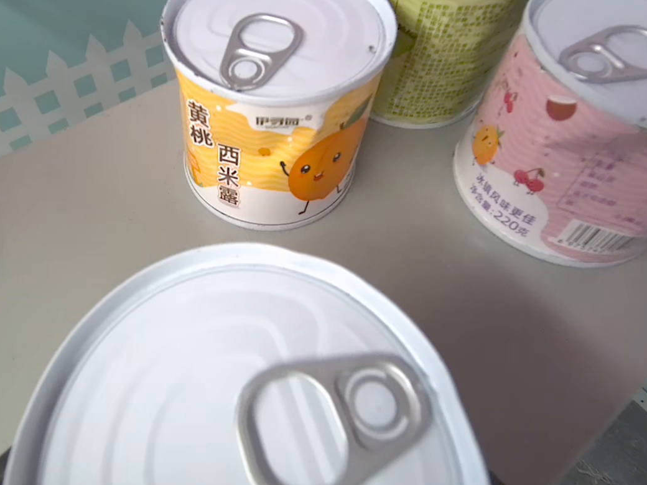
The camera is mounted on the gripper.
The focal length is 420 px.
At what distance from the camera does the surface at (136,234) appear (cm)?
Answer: About 15.3 cm
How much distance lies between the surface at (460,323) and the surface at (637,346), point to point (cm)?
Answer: About 5.5 cm
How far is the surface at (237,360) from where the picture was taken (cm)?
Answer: About 7.5 cm
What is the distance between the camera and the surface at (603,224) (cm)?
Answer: About 15.7 cm
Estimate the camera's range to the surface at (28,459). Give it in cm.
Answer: About 6.3 cm
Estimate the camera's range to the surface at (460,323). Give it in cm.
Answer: About 15.6 cm
